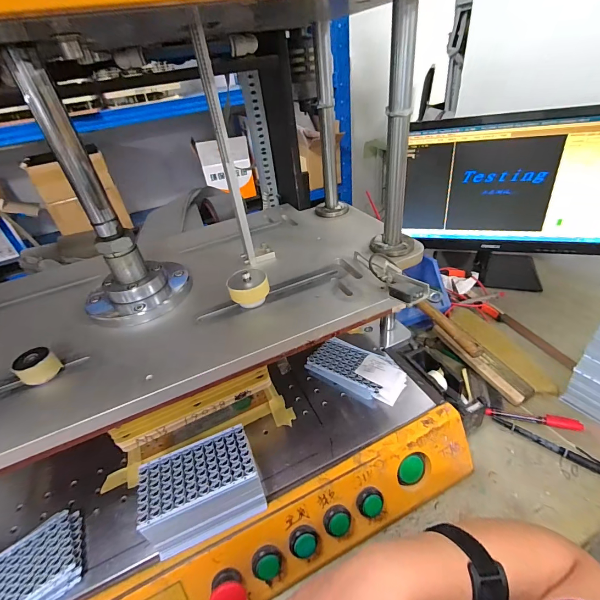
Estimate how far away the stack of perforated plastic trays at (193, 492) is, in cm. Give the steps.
Opposite edges: (136, 520), (257, 466)
Actual span across the view ≈ 14.3 cm
Span in the image = √((257 - 136)² + (520 - 466)²) = 133 px
Focal length ≈ 320 px
Distance from the camera = focal length × actual span / span in the image = 320 × 14.3 / 133 = 34.4 cm
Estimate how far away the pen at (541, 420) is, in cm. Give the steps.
Opposite edges: (485, 410), (584, 427)
Actual span across the view ≈ 14.9 cm
Span in the image = √((584 - 485)² + (427 - 410)²) = 100 px
Distance from the camera = focal length × actual span / span in the image = 320 × 14.9 / 100 = 47.7 cm
